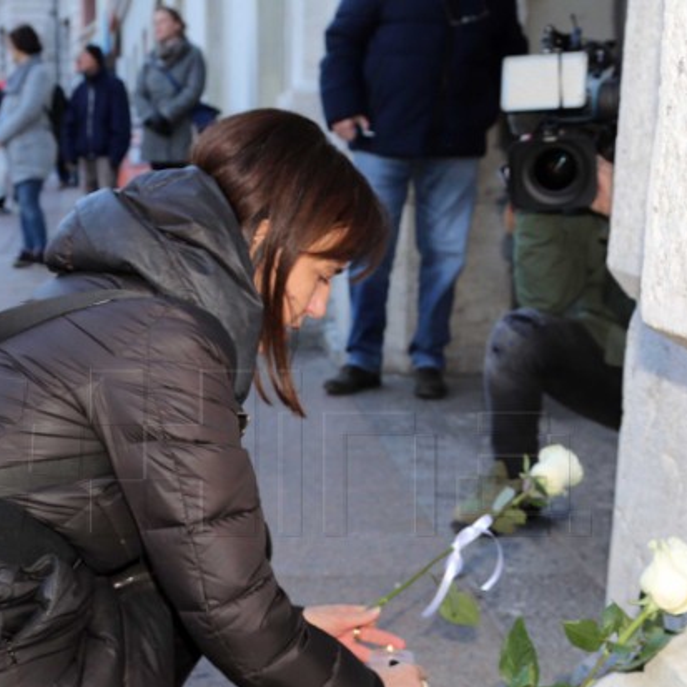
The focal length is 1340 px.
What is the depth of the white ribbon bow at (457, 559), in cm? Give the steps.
Endpoints: (491, 515), (424, 617)
Real size ≈ 19.5 cm
Apparent size = sqrt((491 - 424)^2 + (617 - 515)^2) = 122 px
Distance from the camera = focal length * real size / apparent size = 1340 * 19.5 / 122 = 214.2 cm
